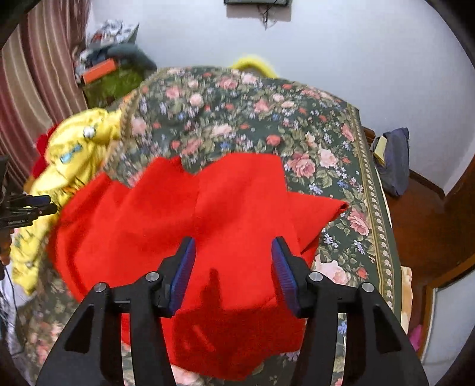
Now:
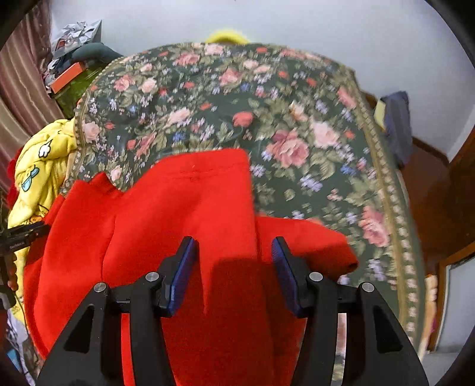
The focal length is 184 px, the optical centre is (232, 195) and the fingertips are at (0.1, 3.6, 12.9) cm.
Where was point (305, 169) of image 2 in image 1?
[312, 179]
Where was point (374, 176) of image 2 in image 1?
[362, 190]
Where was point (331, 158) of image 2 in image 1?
[331, 174]
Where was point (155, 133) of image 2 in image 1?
[202, 139]
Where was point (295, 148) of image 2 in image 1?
[306, 165]
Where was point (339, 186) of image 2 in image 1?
[334, 193]
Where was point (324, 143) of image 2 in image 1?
[327, 164]
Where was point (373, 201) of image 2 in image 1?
[359, 206]
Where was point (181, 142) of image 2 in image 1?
[229, 149]
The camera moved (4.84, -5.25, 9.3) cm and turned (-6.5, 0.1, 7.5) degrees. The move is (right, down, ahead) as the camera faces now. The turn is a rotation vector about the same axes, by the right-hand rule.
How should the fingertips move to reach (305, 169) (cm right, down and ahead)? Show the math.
In image 1: (312, 179)
Lens distortion: small
Corrected for the turn = (312, 179) rotated by (6.5, -0.1, -7.5) degrees = (309, 147)
Shift in y = 147 - 169 = -22 px
Pixels from centre = 147 - 195 = -48 px
Depth = (focal length * move down - pixels from centre * move ahead) / shift = (184 * (-5.25) - (-48) * 9.3) / (-22) = (-966 - (-446.4)) / (-22) = -519.6 / (-22) = 23.6 cm
Right of the camera ~ 10.1 cm
Down from the camera ~ -3.7 cm
Offset = (right, down, depth) - fingertips = (10.1, -3.7, 23.6) - (0.1, 3.6, 12.9) = (10.0, -7.3, 10.7) cm
Would closing now pinch that exact spot? no
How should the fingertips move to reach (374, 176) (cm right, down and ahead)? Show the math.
In image 1: (362, 190)
Lens distortion: too large to triangulate
Estimated depth ~ 21.8 cm
Right of the camera ~ 21.8 cm
Down from the camera ~ -3.0 cm
Offset = (right, down, depth) - fingertips = (21.8, -3.0, 21.8) - (0.1, 3.6, 12.9) = (21.7, -6.6, 8.9) cm
Would closing now pinch that exact spot? no
